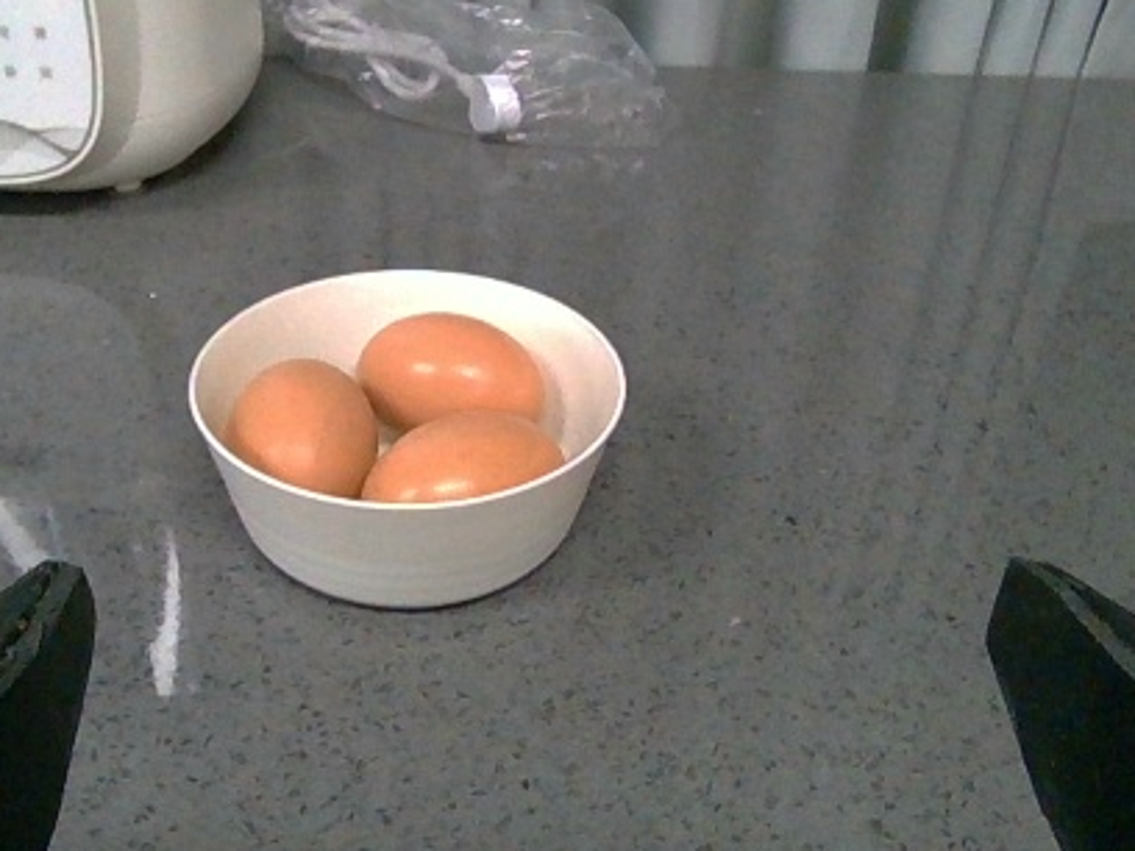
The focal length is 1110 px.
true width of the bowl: 108 mm.
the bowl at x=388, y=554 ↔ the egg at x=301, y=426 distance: 45 mm.
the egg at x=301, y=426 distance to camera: 294 mm.
